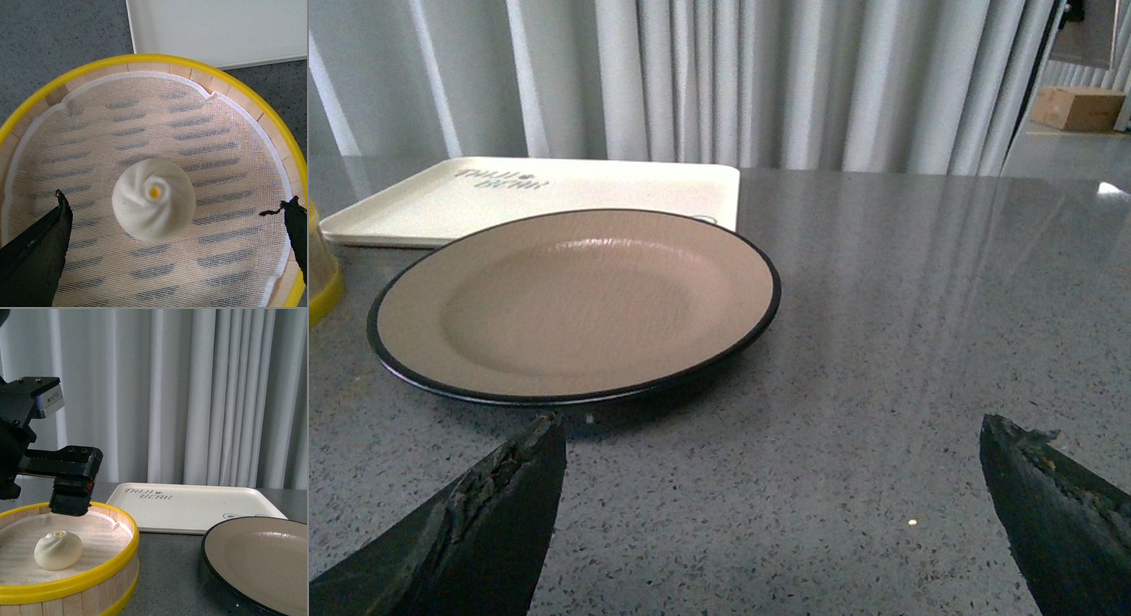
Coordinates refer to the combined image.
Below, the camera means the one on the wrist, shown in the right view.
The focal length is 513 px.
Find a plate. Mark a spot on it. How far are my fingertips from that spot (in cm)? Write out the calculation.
Where the fingertips would meet: at (760, 428), depth ≈ 10.0 cm
Plate: at (572, 302), depth ≈ 33.9 cm
Forward = object depth − fingertip depth = 33.9 − 10.0 = 23.9 cm
Right of the fingertips ≈ -10.6 cm
Down from the fingertips ≈ -3.0 cm
Total distance = √(forward² + right² + down²) = √(23.9² + (-10.6)² + (-3.0)²) = 26.3 cm
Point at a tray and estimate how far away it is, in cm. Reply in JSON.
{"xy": [567, 186], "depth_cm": 63.7}
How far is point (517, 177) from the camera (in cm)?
66.7
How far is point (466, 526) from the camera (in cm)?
6.9
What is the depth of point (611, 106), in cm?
69.1
